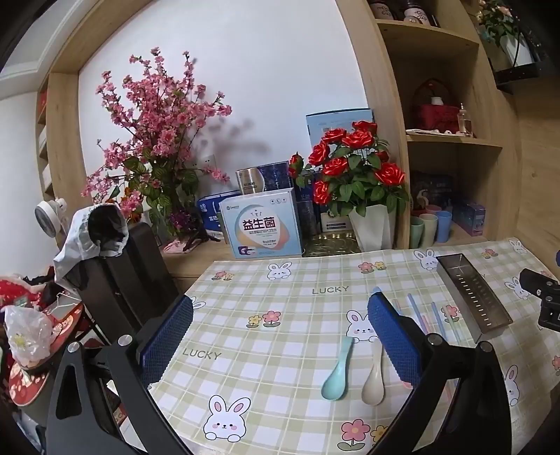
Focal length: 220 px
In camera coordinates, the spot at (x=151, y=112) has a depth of 25.9 inches.
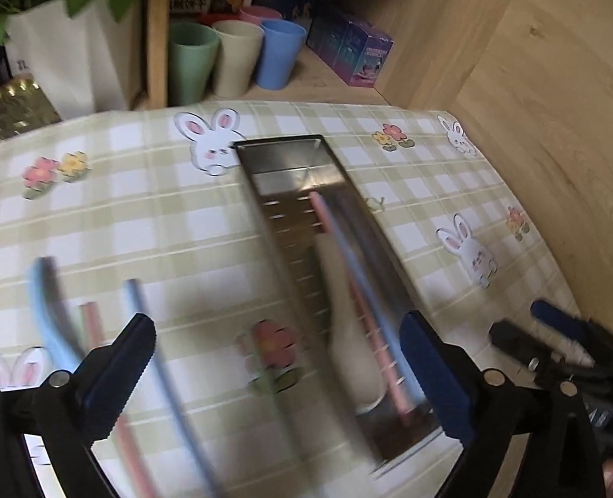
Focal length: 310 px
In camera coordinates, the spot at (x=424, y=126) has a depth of 18.7 inches.
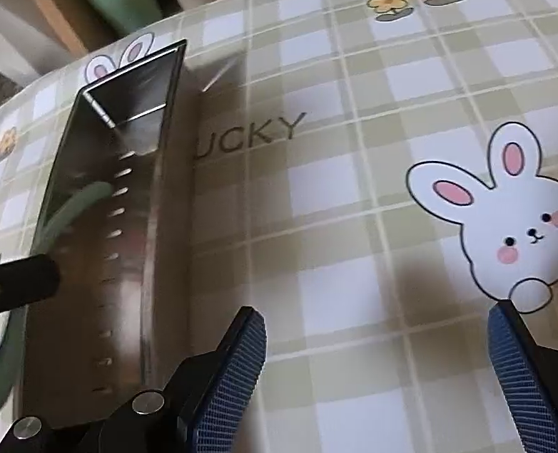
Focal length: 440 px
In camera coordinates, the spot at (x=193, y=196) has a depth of 9.9 inches.
